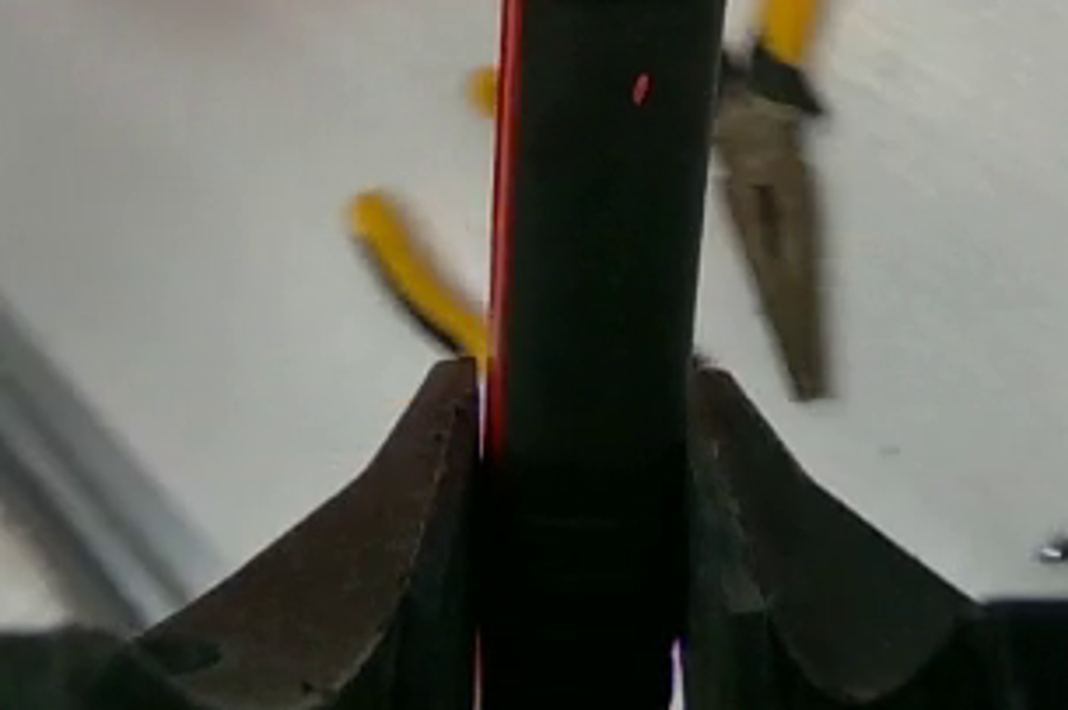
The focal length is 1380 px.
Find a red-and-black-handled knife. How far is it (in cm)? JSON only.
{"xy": [614, 36], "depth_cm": 10.5}
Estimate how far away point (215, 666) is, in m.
0.070
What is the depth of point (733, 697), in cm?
8.9
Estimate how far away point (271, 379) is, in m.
0.374
